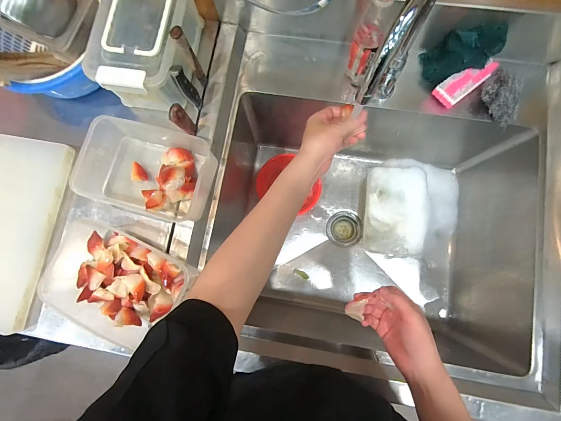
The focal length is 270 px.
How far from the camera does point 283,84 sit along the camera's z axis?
0.643 m

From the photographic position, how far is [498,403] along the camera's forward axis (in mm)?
490

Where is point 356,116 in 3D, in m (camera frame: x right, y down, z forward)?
(0.114, -0.140, 0.413)

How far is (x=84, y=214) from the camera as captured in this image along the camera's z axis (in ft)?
1.964

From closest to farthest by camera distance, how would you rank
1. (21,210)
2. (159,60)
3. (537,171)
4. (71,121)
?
(159,60) < (537,171) < (71,121) < (21,210)

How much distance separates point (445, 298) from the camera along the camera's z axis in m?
0.809

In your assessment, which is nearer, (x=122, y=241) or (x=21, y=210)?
(x=122, y=241)

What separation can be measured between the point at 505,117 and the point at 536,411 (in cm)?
55.0

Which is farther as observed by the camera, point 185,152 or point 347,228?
point 347,228

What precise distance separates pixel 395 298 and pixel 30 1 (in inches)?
32.51

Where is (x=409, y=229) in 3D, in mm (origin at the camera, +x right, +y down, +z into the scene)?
(360, 55, 769)

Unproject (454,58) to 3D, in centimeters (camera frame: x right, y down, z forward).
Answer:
(35.9, -31.3, 56.8)

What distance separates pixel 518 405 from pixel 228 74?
85.5 centimetres

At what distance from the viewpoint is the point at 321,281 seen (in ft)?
2.805

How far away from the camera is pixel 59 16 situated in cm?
54.1

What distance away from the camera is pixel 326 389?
0.434 m

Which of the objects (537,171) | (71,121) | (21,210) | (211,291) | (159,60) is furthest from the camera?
(21,210)

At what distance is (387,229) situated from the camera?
779 mm

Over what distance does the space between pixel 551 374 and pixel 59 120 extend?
114.1 centimetres

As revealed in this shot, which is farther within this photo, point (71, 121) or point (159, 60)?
point (71, 121)

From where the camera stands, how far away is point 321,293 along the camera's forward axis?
33.54 inches

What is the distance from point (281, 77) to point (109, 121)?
1.251ft

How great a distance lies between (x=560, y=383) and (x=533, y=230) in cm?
28.1
